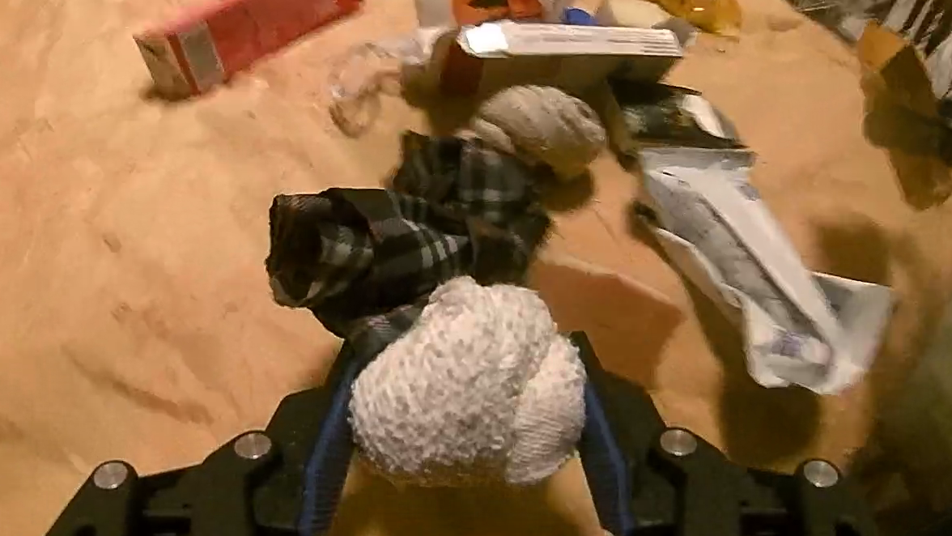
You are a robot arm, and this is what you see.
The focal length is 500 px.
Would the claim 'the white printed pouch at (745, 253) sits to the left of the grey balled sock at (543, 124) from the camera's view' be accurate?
no

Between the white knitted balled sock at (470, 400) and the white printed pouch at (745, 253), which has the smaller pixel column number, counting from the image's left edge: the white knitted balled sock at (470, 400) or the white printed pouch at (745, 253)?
the white knitted balled sock

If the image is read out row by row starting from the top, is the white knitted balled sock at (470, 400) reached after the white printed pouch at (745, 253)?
yes

